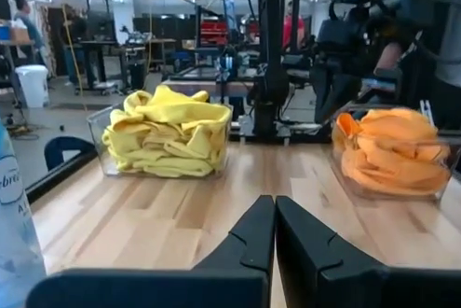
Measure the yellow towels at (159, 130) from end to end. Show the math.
Real size ≈ 20.5 cm
Opposite edges: (109, 125), (226, 138)
Size in pixels = √((226 - 109)² + (138 - 125)²) = 118 px
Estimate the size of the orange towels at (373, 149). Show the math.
Real size ≈ 19.8 cm
Opposite edges: (333, 147), (448, 155)
Size in pixels = √((448 - 333)² + (155 - 147)²) = 115 px
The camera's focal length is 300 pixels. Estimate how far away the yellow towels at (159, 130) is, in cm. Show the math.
Depth = focal length · real size / size in pixels = 300 · 20.5 / 118 = 52.1 cm
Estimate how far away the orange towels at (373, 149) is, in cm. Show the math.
Depth = focal length · real size / size in pixels = 300 · 19.8 / 115 = 51.7 cm
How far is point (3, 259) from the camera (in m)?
0.259
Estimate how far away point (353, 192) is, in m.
0.516
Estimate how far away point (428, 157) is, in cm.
46.6
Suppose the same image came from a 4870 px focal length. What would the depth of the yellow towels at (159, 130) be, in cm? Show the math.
Depth = focal length · real size / size in pixels = 4870 · 20.5 / 118 = 846.1 cm
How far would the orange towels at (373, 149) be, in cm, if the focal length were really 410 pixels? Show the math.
Depth = focal length · real size / size in pixels = 410 · 19.8 / 115 = 70.6 cm
